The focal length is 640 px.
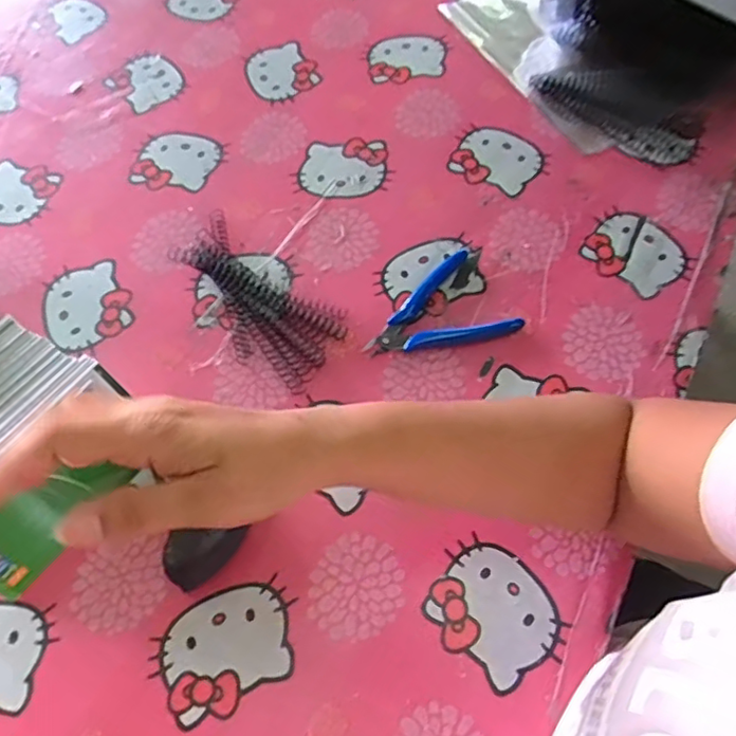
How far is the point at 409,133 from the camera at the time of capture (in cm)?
61.3

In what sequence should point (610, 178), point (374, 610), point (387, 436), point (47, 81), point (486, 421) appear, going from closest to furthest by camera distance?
point (387, 436)
point (486, 421)
point (374, 610)
point (610, 178)
point (47, 81)

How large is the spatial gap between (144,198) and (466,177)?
0.977 ft

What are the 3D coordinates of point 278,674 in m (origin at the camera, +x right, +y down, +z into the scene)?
(-0.056, 0.193, 0.402)

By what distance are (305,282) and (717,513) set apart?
13.88 inches

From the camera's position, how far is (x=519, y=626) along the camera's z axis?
0.411m

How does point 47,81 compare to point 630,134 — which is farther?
point 47,81

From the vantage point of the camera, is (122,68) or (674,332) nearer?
(674,332)

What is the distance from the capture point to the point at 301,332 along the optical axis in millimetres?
503

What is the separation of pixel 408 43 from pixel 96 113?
32.7 centimetres

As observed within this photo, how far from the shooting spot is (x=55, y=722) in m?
0.395

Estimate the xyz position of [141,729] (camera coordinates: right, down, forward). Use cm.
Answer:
(-13.9, 22.1, 39.1)

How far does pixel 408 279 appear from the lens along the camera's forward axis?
1.759 ft

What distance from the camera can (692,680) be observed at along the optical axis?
0.851 feet

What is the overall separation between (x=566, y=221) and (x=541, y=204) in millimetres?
26

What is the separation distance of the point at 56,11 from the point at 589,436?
2.448 ft

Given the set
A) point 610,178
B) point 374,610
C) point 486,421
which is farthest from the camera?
point 610,178

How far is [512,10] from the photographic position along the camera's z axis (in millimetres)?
668

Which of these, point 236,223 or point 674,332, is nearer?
point 674,332

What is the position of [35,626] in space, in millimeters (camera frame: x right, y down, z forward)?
(-219, 170, 420)

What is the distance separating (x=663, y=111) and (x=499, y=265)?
0.227 m

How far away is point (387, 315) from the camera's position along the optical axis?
0.521m

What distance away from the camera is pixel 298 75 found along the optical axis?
65.5 centimetres
